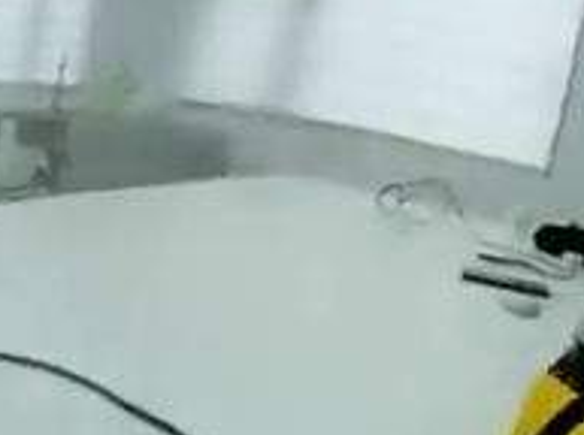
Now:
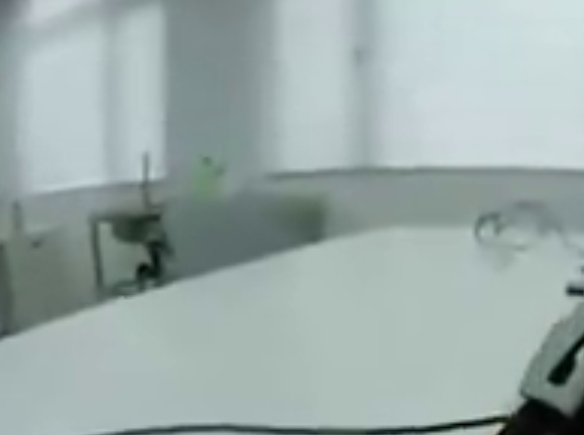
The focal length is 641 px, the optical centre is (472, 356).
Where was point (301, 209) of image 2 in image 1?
[208, 142]
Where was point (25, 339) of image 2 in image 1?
out of view
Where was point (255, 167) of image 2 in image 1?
[172, 91]
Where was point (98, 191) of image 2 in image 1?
[9, 87]
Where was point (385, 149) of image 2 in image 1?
[308, 99]
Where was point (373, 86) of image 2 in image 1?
[307, 31]
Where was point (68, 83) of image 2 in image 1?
out of view
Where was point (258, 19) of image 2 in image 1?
out of view
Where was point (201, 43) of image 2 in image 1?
out of view
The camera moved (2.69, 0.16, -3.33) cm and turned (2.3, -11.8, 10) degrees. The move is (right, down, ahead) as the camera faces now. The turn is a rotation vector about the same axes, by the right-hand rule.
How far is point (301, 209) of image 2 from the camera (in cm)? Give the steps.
In image 1: (208, 142)
Lens distortion: too large to triangulate
Depth by eye ≈ 290.9 cm
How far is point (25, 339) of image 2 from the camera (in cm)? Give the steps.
In image 1: out of view, so can't triangulate
Depth by eye ≈ 91.1 cm
